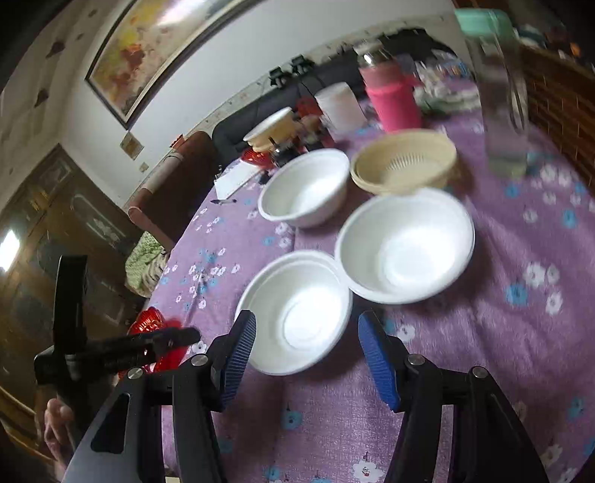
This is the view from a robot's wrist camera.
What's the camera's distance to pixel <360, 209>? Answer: Approx. 23.9 centimetres
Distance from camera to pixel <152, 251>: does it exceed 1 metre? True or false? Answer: True
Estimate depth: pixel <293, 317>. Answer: Approx. 24.6 centimetres
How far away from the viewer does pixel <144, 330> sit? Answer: Approx. 36.2 centimetres
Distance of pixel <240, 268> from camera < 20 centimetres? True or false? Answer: False
